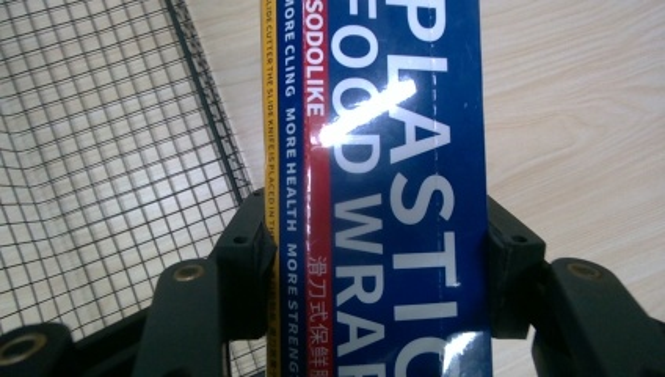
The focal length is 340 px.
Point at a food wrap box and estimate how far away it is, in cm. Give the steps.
Position in the image: (377, 192)
Edge pixels: (266, 190), (484, 185)
Size in the image = √((484 - 266)² + (190 - 185)²) = 218 px
Real size ≈ 4.3 cm
Depth = focal length · real size / size in the image = 340 · 4.3 / 218 = 6.7 cm
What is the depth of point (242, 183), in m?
0.250
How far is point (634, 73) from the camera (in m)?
0.282
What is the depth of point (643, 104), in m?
0.282
